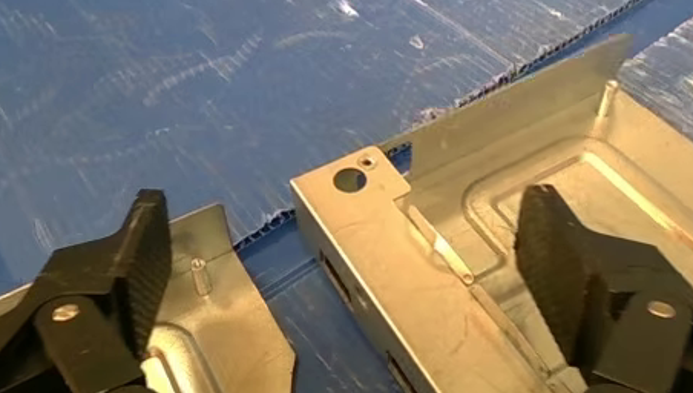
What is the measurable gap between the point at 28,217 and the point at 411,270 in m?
0.129

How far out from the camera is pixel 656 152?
203 millimetres

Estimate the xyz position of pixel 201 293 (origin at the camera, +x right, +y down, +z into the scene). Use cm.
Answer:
(-4.0, 2.6, 18.0)

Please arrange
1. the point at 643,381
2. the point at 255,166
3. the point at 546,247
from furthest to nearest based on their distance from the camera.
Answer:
the point at 255,166, the point at 546,247, the point at 643,381

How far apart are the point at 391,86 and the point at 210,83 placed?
0.066 meters

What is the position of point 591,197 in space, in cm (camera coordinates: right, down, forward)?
(7.0, 0.0, 19.8)

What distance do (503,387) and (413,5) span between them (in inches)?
6.74

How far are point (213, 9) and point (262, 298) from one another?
147 millimetres

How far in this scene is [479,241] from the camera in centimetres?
19.2

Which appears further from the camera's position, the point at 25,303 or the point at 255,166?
the point at 255,166

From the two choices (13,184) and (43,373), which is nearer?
(43,373)

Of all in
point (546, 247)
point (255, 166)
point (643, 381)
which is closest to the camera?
point (643, 381)

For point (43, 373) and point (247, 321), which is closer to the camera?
point (43, 373)

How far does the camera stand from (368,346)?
0.169 metres

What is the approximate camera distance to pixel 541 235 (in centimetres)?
14.9

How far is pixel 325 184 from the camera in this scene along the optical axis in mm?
171

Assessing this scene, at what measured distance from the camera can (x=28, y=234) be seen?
7.95 inches

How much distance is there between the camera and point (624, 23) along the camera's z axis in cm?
25.0

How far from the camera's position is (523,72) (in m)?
0.238

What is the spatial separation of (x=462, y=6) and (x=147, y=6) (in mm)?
132

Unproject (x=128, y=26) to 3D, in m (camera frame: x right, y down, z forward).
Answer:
(-0.092, -0.071, 0.274)

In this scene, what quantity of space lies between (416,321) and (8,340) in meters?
0.081

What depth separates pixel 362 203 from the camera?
16.7cm
